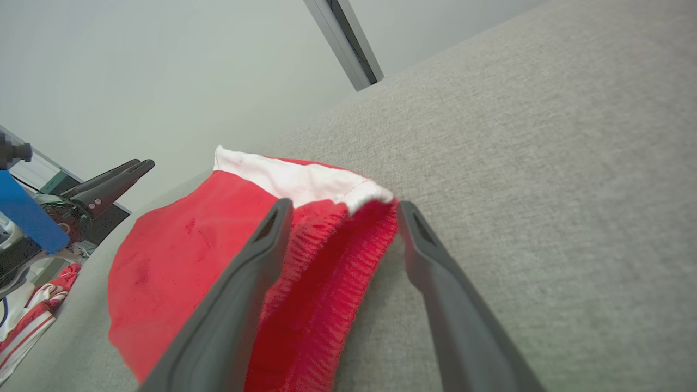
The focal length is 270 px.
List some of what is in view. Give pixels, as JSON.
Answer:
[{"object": "garment", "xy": [327, 262]}]

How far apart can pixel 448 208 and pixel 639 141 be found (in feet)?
0.266

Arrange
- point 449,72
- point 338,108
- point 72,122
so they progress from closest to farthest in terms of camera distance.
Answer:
point 449,72 < point 338,108 < point 72,122

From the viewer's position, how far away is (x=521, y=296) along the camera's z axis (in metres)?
0.092

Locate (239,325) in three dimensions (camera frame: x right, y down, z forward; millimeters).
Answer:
(-26, 31, 62)

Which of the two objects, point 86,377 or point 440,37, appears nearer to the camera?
point 86,377

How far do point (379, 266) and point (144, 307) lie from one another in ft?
0.605

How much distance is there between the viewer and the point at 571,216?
3.92 inches

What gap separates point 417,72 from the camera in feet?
0.867

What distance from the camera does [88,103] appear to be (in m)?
0.668

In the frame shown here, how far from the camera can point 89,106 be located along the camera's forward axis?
67.5 centimetres

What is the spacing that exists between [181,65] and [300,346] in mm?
689

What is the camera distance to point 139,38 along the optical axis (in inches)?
21.65

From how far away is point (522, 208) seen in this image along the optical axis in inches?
4.37

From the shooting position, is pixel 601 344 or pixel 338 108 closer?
pixel 601 344

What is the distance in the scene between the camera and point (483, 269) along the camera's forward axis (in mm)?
104

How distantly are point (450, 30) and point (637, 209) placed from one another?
525mm

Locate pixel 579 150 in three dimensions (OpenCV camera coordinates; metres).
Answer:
(0.102, -0.019, 0.115)
